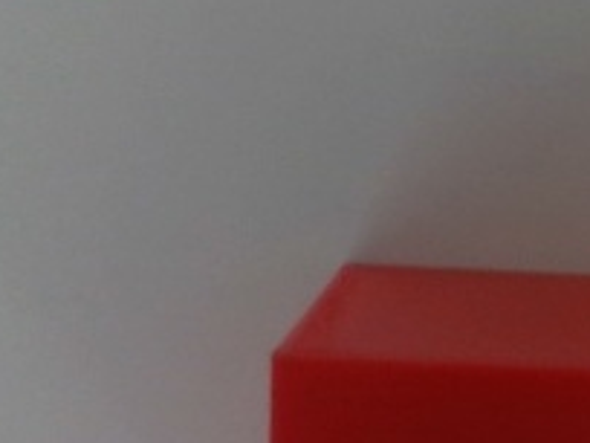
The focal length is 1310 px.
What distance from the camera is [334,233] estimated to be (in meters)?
0.162

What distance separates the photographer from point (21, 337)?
16.9 centimetres

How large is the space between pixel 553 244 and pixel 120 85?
0.056 metres

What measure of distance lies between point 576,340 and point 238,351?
0.186 ft

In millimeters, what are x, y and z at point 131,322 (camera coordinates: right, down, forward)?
(-20, 13, 167)

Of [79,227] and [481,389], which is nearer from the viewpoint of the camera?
[481,389]

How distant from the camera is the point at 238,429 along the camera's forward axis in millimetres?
167

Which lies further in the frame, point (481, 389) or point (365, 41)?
point (365, 41)

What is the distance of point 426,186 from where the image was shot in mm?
160

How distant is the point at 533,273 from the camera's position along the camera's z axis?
0.159 metres

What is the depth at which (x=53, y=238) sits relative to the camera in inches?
6.57

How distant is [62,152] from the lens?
16.6 centimetres

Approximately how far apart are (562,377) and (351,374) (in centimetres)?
1.7

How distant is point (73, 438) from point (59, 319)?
0.050 ft

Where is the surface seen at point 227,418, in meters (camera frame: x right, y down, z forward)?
(-0.008, 0.025, 0.167)

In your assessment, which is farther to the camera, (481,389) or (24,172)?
(24,172)

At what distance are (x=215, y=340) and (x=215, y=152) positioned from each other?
0.023m

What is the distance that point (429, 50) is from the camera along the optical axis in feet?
0.520

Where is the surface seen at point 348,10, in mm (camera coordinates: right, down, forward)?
(6, -25, 159)

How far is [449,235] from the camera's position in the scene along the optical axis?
0.160 meters
